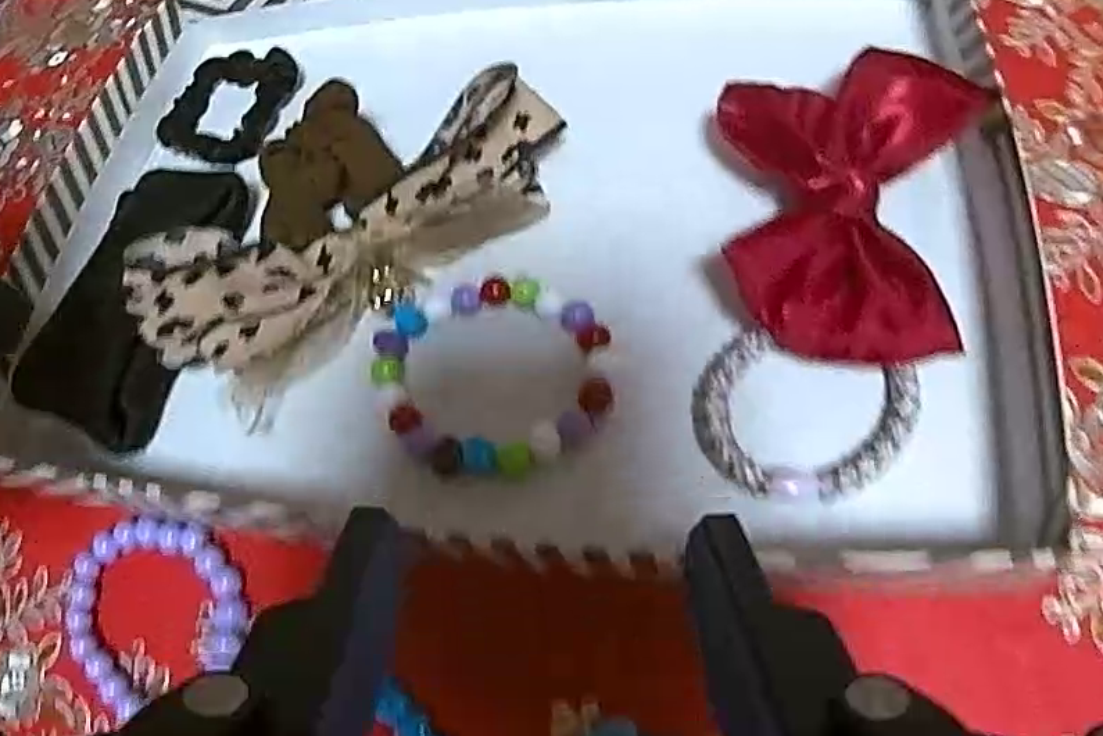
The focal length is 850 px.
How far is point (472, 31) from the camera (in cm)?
32.7
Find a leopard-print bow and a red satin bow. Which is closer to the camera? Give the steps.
Leopard-print bow: pixel (261, 314), depth ≈ 24.6 cm
Red satin bow: pixel (831, 283), depth ≈ 21.2 cm
Compare the depths: 21.2 < 24.6
Closer to the camera: red satin bow
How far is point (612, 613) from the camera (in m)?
0.203
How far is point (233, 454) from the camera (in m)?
0.249
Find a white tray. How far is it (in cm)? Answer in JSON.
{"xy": [630, 27], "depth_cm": 31.0}
